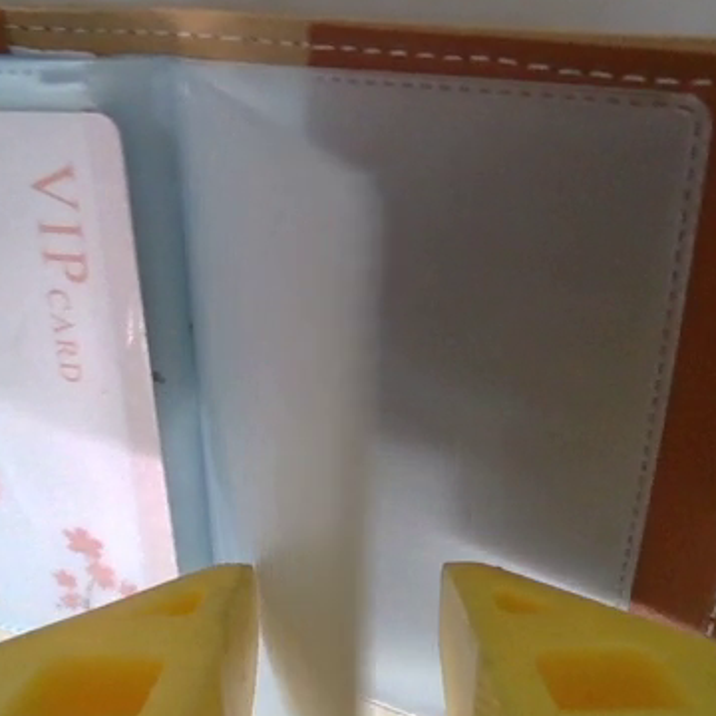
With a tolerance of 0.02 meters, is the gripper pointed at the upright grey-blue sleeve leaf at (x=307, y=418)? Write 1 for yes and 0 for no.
1
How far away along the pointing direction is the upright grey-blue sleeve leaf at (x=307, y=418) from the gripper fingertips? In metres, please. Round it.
0.03 meters
